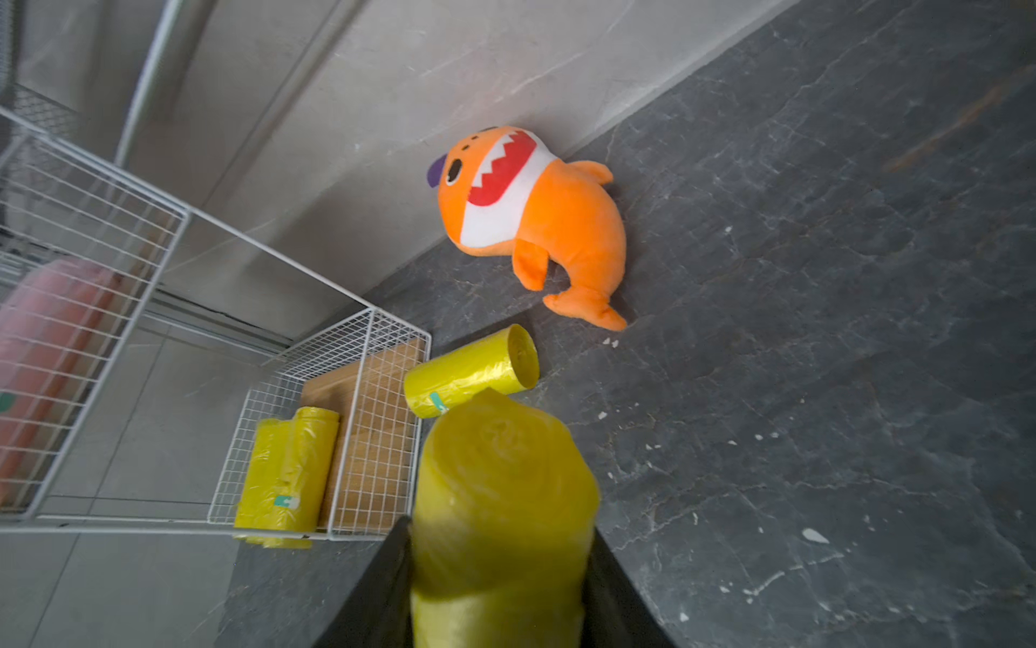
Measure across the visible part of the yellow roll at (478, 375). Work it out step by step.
Actual span: about 13.0 cm
Opposite edges: (409, 405), (536, 350)
Span in pixels = sqrt((536 - 409)^2 + (405 - 350)^2) = 138 px
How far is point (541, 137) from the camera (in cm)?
39.7
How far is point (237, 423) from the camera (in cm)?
67.5
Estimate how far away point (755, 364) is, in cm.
21.9
